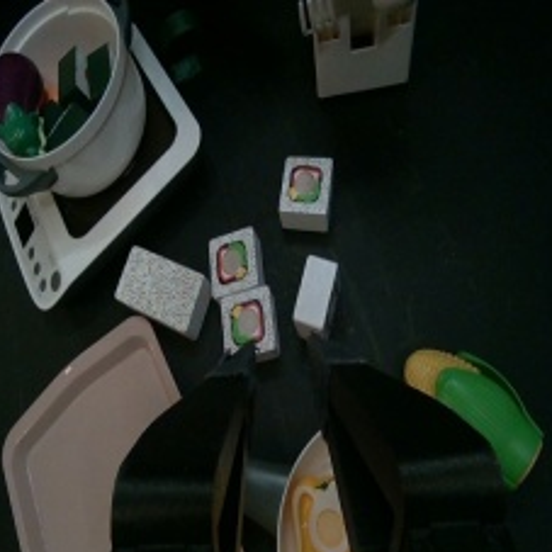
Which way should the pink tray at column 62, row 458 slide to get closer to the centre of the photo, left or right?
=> right
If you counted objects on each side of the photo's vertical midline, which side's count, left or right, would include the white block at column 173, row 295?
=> left
